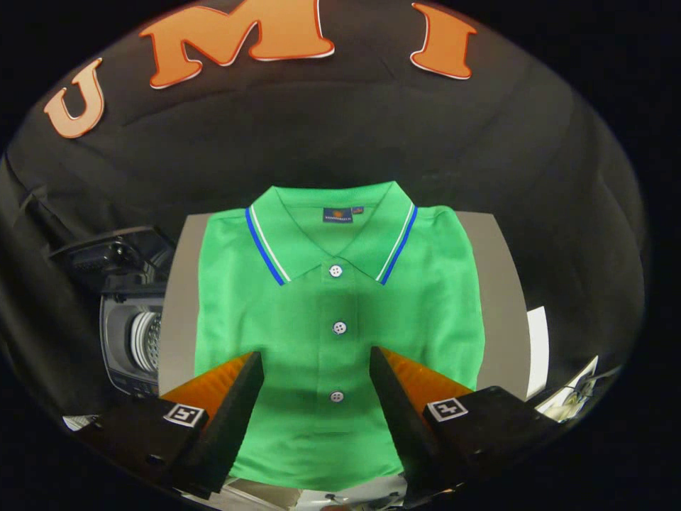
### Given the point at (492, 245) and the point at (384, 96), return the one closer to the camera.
The point at (492, 245) is the nearer one.

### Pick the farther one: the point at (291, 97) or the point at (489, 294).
The point at (291, 97).

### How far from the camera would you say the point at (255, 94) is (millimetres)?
Approximately 329 mm.

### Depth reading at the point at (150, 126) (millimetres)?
Approximately 314 mm.

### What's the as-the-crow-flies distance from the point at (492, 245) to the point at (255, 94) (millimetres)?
Looks like 517 mm.

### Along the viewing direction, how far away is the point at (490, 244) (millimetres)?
Roughly 289 mm.

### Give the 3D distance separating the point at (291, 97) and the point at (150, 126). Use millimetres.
About 339 mm, straight-line.

